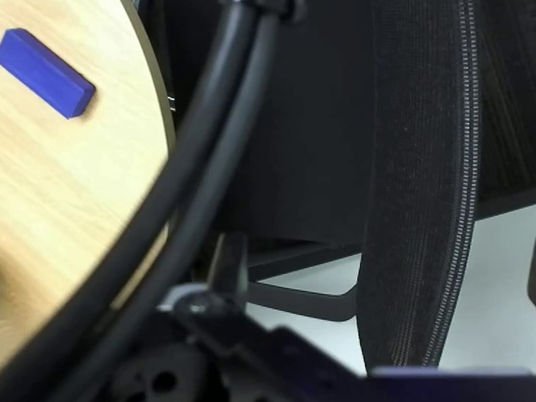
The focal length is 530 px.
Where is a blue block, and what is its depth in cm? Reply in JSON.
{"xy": [29, 61], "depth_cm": 66.2}
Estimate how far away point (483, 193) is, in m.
1.396
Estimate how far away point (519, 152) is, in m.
1.335
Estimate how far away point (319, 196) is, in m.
0.935
